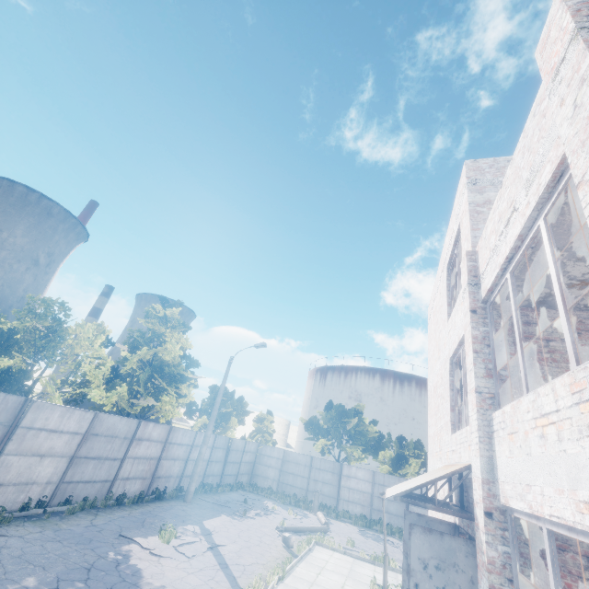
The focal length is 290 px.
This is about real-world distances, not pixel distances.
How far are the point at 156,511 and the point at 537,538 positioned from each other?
16354 mm

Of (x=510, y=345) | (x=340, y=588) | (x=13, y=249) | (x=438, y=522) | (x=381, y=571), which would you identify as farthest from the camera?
(x=13, y=249)

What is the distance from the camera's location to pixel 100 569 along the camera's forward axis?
8469 mm

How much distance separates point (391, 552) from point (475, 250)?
1911cm

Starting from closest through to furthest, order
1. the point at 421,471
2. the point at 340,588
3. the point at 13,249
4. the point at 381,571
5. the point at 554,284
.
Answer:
1. the point at 554,284
2. the point at 340,588
3. the point at 381,571
4. the point at 13,249
5. the point at 421,471

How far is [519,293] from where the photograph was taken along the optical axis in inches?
238

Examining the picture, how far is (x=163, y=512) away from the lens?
14.8 meters

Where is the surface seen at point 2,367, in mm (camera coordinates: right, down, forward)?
(-14960, 3746, 15078)

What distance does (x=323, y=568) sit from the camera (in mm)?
12406

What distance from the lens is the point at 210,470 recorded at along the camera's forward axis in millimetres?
22672

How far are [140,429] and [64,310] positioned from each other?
874 cm

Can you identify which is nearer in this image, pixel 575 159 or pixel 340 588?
pixel 575 159

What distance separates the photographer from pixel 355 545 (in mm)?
16891

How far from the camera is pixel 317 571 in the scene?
1196cm

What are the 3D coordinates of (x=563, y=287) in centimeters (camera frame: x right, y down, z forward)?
(309, -8, 338)

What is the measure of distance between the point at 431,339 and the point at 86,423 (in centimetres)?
1625

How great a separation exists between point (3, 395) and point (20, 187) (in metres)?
83.1

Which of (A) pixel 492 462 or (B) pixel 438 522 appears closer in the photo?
(A) pixel 492 462

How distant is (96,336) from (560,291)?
74.2 feet

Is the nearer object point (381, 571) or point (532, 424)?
point (532, 424)

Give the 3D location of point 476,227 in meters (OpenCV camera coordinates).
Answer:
(4.57, -1.68, 7.40)

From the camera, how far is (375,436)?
3006 centimetres

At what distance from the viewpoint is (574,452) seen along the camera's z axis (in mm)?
2738
